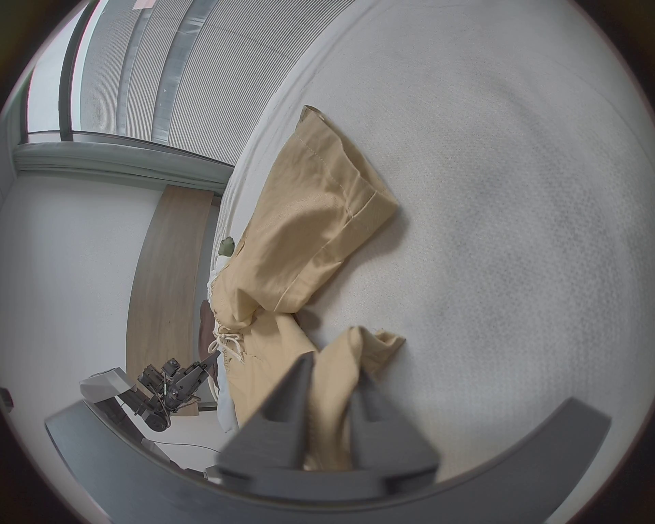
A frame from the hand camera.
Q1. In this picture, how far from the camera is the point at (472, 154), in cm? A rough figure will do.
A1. About 6 centimetres.

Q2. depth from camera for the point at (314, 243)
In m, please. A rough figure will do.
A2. The depth is 0.12 metres.

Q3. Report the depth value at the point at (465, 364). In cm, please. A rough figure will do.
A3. I'd estimate 6 centimetres.

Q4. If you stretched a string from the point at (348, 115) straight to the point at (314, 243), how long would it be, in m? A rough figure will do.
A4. About 0.14 metres, straight-line.

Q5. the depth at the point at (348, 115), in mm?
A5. I'd estimate 145 millimetres.

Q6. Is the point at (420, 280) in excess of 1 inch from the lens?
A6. Yes.

